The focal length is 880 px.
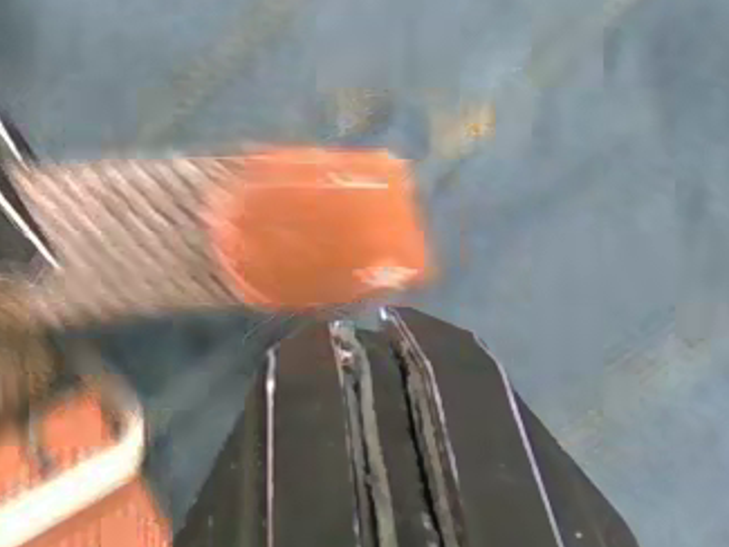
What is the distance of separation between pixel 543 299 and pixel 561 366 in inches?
0.62

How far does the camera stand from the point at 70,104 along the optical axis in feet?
0.765

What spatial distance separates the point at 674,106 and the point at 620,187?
2.7 cm

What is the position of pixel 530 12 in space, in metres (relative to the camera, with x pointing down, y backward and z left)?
(-0.070, -0.236, -0.044)

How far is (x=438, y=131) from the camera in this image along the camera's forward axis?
22.1 cm

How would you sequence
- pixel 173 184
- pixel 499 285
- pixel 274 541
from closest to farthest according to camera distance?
pixel 274 541, pixel 173 184, pixel 499 285

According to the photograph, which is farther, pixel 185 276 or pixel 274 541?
pixel 185 276

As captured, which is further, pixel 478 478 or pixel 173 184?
pixel 173 184

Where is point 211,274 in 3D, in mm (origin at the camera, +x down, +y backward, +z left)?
(0, -149, 26)

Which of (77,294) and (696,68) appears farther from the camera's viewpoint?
(696,68)

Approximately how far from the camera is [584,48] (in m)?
0.228

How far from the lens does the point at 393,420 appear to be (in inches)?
2.85

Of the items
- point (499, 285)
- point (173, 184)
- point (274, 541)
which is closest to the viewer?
point (274, 541)

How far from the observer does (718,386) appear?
0.614ft

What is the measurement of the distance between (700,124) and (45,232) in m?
0.153

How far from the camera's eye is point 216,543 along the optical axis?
0.211ft

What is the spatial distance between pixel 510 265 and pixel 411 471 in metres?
0.138

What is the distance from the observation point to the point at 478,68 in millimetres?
229

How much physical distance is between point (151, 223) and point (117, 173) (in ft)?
0.035

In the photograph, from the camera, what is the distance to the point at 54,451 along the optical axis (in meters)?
0.168

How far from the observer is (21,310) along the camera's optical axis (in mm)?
154

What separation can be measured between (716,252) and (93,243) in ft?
0.441

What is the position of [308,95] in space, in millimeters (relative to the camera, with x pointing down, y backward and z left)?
(-47, -232, 15)
